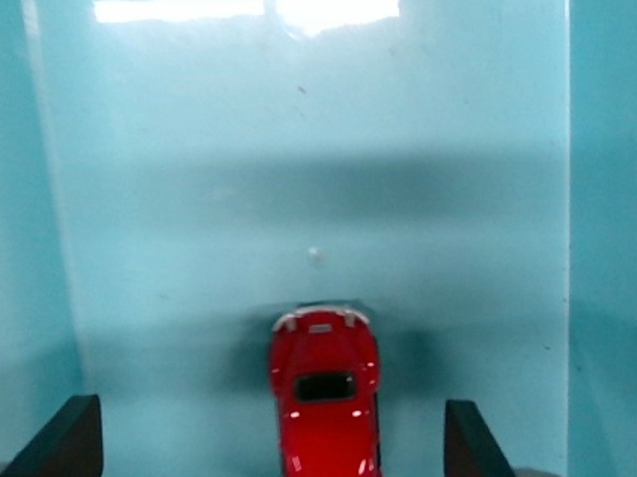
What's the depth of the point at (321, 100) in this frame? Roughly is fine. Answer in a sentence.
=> In camera coordinates, the point at (321, 100) has a depth of 24 centimeters.
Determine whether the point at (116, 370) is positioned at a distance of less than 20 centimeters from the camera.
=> No.
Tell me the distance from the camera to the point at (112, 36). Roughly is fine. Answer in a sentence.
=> The z-distance from the camera to the point at (112, 36) is 23 centimeters.
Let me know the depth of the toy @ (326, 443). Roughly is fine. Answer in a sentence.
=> The estimated depth of the toy @ (326, 443) from the camera is 23 centimeters.
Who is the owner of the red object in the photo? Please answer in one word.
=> Unknown
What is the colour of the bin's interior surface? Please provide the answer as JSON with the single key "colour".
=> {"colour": "light blue"}
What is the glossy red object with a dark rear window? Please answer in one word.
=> Car
